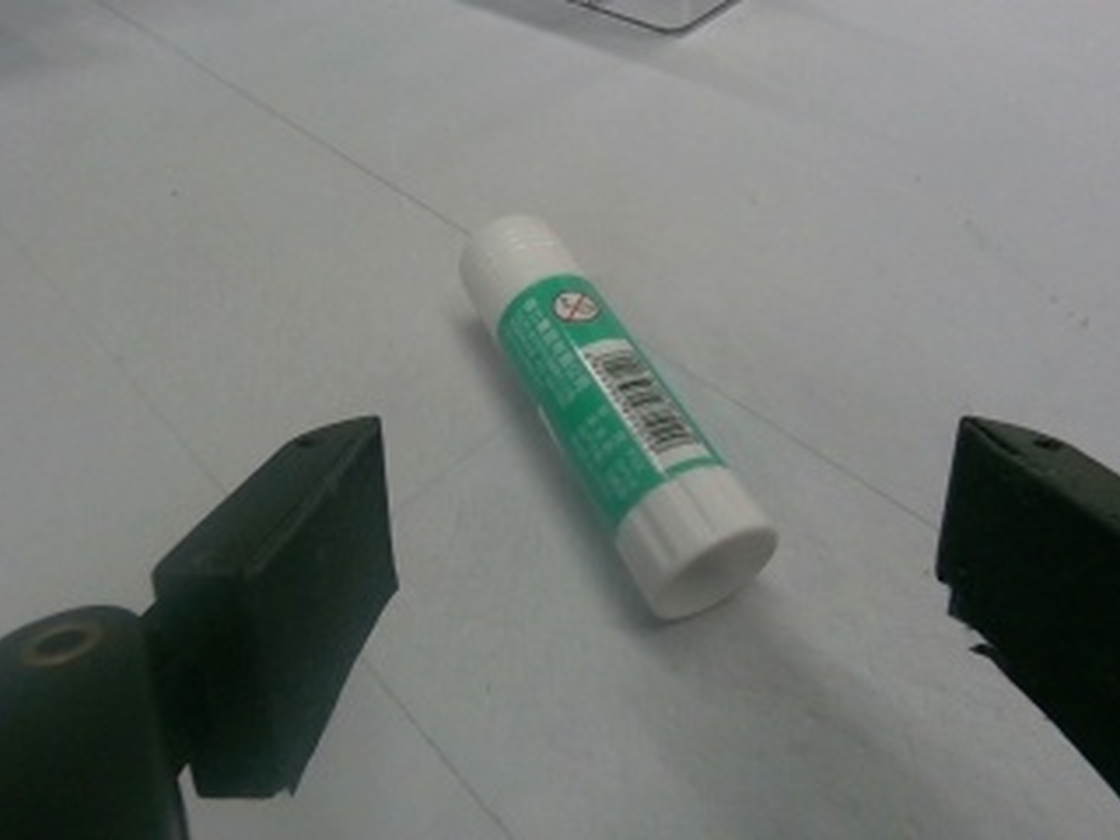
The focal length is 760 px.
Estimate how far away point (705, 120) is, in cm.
24.2
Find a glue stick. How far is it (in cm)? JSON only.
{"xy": [617, 411], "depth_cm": 13.9}
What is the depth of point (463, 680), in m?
0.137
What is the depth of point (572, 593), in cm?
14.6
